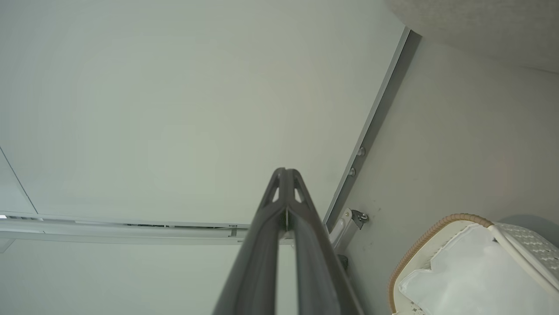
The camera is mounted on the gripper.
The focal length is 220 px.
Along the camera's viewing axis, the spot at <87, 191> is 72 cm out.
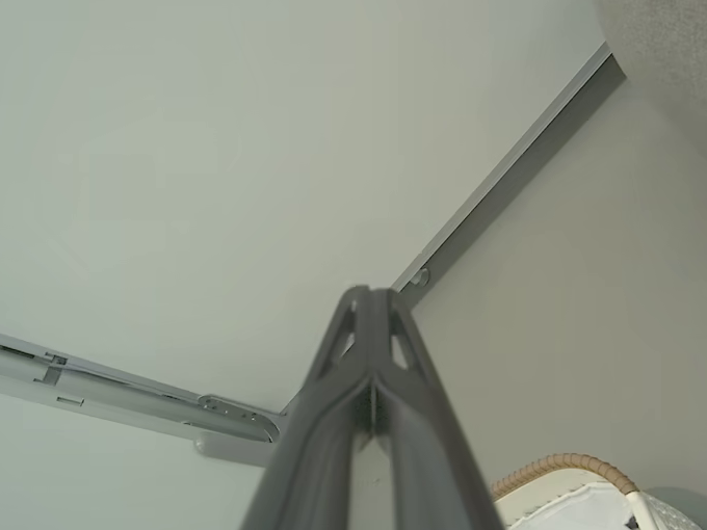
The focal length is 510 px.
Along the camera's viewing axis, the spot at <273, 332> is 87 cm out.
